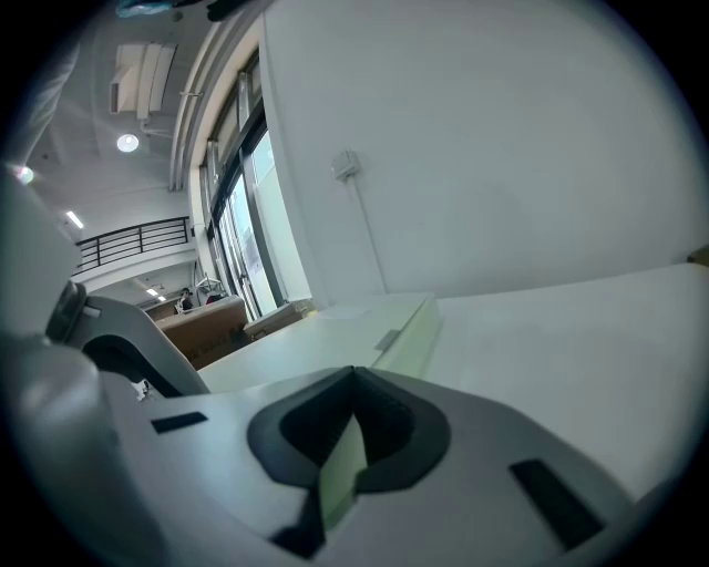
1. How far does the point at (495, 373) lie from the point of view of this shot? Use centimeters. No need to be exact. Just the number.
13
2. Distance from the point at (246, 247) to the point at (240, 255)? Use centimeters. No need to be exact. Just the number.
24
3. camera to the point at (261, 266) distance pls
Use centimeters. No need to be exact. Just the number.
171
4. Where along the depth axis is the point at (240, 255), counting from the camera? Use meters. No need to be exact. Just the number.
2.00
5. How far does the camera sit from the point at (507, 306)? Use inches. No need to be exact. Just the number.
9
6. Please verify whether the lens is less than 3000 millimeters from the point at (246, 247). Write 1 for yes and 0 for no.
1
